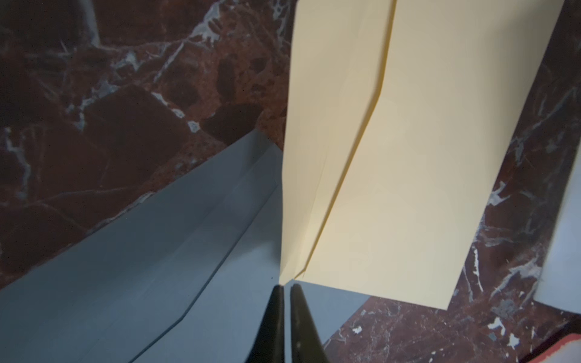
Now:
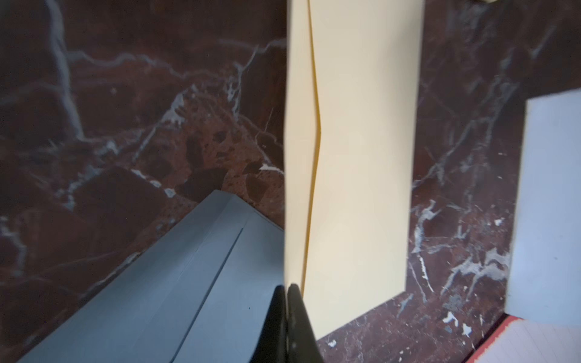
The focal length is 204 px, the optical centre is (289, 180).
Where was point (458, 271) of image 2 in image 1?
[517, 273]
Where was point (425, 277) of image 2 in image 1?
[476, 273]
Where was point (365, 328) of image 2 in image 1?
[397, 319]
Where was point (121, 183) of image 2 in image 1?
[139, 107]
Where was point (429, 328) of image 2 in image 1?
[470, 332]
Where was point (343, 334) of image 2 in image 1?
[371, 321]
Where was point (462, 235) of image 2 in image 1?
[531, 230]
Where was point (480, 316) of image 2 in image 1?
[533, 328]
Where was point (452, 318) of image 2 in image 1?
[499, 324]
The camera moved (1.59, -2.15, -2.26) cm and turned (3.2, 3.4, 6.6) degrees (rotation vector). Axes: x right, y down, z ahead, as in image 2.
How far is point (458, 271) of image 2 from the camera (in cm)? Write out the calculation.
Same point in image 1: (517, 273)
Lens distortion: small
With the camera's turn undone = (517, 273) rotated by (-3.2, -3.4, -6.6) degrees = (505, 255)
Shift in x = 505 - 458 = 47 px
Pixels from centre = 505 - 289 = 216 px
Depth = (focal length * move right - pixels from centre * move ahead) / shift = (204 * 1.59 - 216 * (-2.26)) / 47 = (324.36 - (-488.16)) / 47 = 812.52 / 47 = 17.3 cm
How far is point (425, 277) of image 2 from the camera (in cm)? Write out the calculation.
Same point in image 1: (476, 273)
Lens distortion: small, but non-square pixels can throw off triangulation
Depth by eye ≈ 16.9 cm
